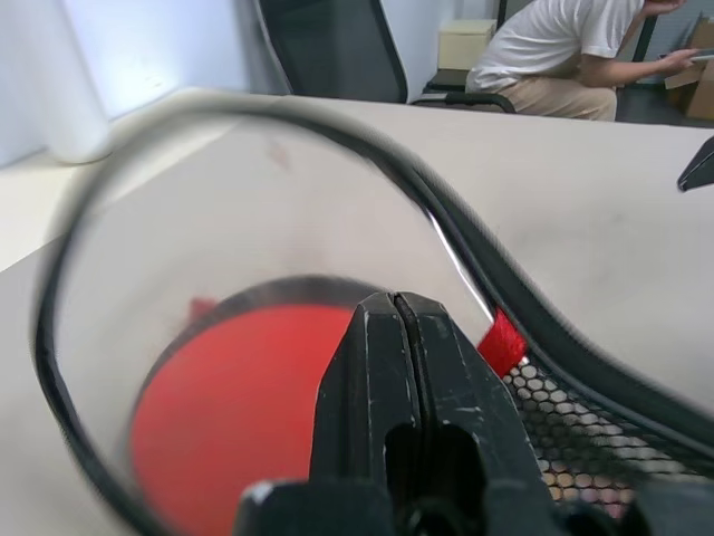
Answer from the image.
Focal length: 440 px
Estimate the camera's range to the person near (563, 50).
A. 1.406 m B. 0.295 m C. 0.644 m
A
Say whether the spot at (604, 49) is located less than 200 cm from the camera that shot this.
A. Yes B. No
A
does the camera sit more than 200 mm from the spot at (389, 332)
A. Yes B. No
B
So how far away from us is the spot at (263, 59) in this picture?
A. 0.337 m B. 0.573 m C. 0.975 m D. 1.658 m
C
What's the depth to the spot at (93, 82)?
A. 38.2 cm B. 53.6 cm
B
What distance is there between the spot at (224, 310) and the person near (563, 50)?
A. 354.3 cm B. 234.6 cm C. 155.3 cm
C
